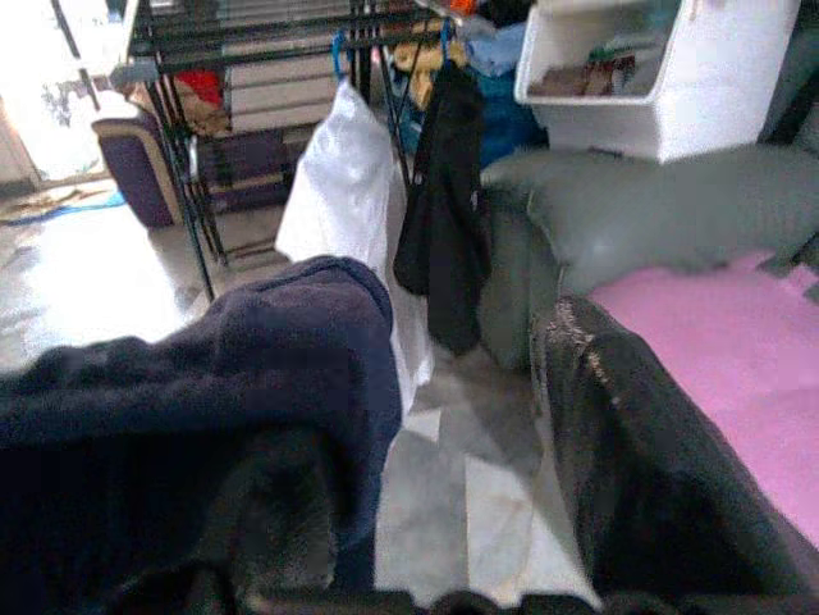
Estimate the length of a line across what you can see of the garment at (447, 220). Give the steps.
Actual size ≈ 42.4 cm
Edges: (432, 334), (468, 76)
Size in the image = √((468 - 432)² + (334 - 76)²) = 260 px
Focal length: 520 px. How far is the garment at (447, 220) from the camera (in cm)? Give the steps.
Depth = focal length × actual size / size in the image = 520 × 42.4 / 260 = 84.8 cm
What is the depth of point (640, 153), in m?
0.993
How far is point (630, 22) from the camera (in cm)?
112.0
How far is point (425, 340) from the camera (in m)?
1.115
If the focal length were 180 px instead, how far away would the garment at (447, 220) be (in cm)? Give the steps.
Depth = focal length × actual size / size in the image = 180 × 42.4 / 260 = 29.4 cm
